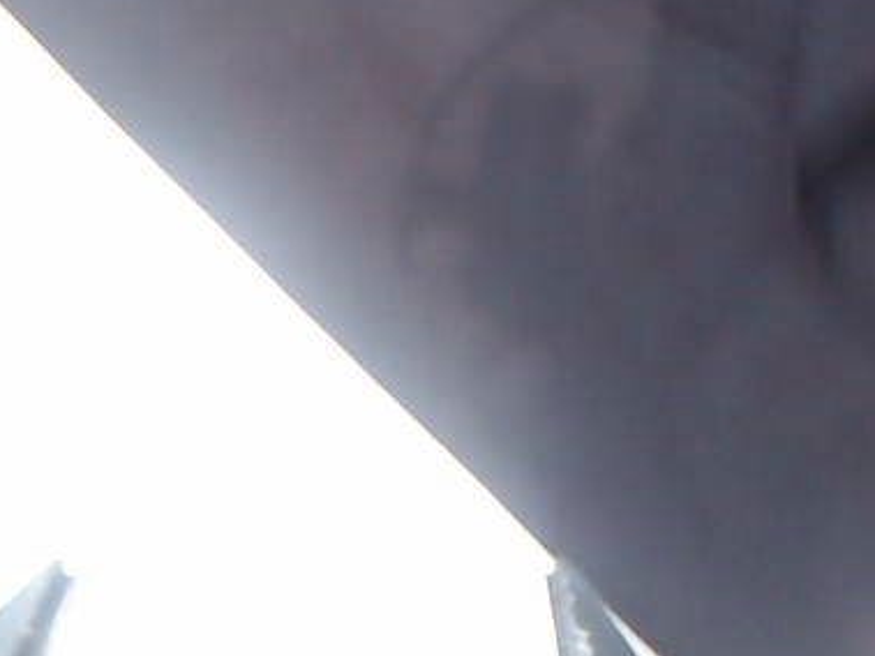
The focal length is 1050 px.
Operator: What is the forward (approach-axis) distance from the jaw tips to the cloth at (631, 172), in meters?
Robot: The cloth at (631, 172) is 0.193 meters ahead.
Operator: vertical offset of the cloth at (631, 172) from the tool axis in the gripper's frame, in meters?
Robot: It's 0.068 meters down in the gripper's frame.
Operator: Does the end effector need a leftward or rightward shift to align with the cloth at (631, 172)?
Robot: It's right for the cloth at (631, 172).
